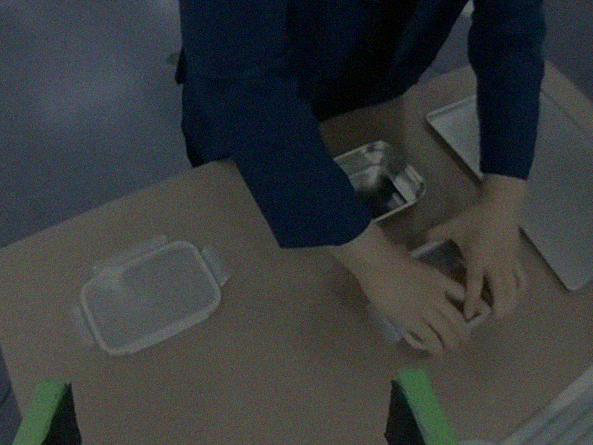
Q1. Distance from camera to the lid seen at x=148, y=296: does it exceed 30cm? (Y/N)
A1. Y

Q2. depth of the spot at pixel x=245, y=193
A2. Roughly 88.9cm.

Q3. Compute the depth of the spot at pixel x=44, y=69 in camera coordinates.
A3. Roughly 231.3cm.

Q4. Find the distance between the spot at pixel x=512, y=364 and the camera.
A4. It's about 75.7cm away.

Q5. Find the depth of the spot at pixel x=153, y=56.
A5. Maybe 236.5cm.

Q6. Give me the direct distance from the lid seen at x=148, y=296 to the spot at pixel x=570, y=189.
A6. About 74.5cm.

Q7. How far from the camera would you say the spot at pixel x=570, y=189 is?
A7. Around 94.4cm.

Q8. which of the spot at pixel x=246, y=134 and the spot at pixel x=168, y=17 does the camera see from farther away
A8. The spot at pixel x=168, y=17 is deeper.

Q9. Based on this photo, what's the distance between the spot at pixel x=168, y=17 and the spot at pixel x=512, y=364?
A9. It's about 231.6cm.

